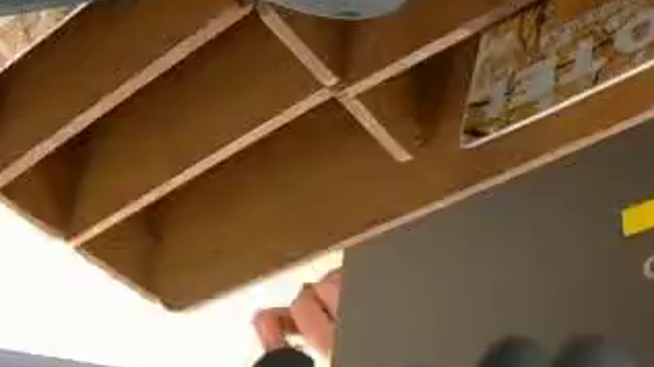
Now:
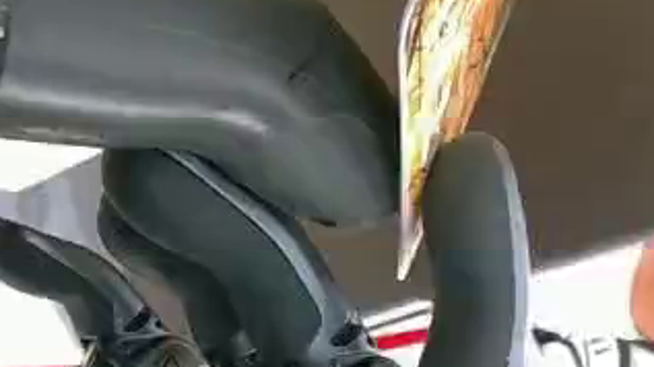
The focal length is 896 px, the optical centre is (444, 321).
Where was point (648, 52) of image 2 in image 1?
out of view
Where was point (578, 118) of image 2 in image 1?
out of view
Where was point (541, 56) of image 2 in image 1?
out of view
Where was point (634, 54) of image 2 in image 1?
out of view
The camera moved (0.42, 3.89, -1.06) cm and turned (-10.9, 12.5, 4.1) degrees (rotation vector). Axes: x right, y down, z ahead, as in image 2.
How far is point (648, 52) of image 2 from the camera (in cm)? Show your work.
Match in image 1: out of view, so can't triangulate
Depth: about 27.3 cm
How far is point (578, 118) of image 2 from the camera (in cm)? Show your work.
Match in image 1: out of view, so can't triangulate
Depth: about 27.8 cm
